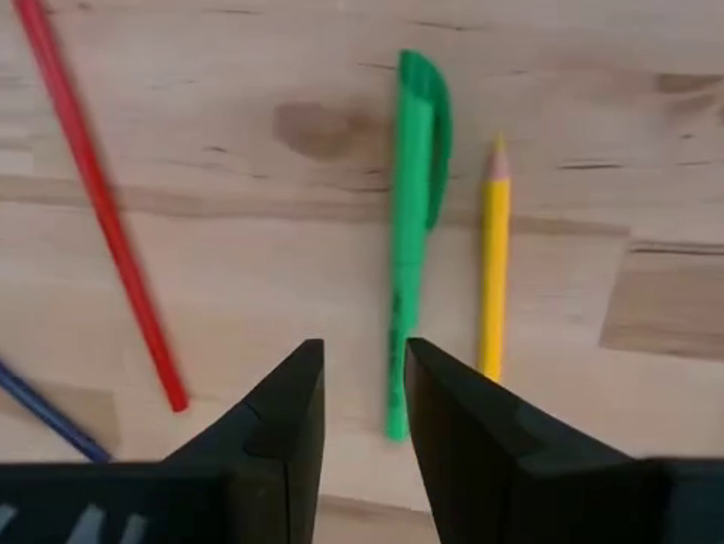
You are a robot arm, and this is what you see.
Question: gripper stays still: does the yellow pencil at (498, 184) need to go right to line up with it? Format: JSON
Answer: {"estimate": false}

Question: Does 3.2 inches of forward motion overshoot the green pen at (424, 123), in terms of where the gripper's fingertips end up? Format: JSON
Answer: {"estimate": true}

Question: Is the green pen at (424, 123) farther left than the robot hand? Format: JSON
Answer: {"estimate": false}

